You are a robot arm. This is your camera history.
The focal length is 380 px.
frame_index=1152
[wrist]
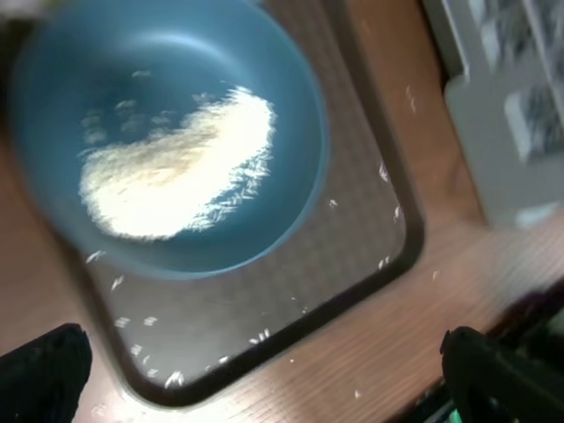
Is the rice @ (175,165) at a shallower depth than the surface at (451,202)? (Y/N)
Y.
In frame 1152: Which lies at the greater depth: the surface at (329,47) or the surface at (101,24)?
The surface at (329,47).
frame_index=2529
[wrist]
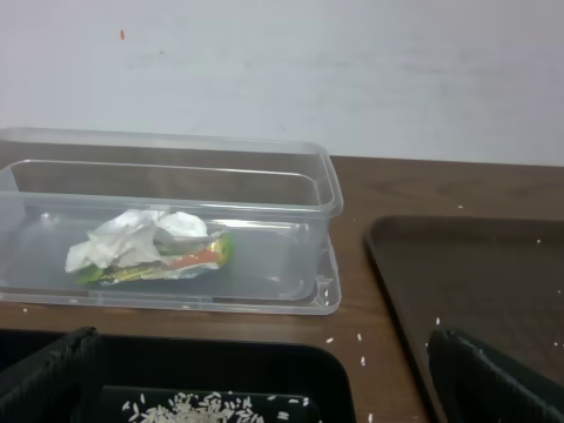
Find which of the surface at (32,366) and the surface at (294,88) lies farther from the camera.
The surface at (294,88).
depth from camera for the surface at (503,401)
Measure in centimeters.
6.7 centimeters.
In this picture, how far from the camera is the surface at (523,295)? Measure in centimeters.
36.0 centimeters.
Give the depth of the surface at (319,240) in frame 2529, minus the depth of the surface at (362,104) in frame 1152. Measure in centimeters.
-7.1 centimeters.
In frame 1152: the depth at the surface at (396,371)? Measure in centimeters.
35.6 centimeters.
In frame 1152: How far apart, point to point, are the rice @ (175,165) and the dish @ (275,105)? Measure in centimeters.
9.3 centimeters.
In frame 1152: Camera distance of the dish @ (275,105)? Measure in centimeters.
30.8 centimeters.
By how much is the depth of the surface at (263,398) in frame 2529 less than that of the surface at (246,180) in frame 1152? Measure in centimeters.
5.3 centimeters.
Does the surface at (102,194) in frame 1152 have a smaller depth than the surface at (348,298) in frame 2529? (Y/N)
Y.
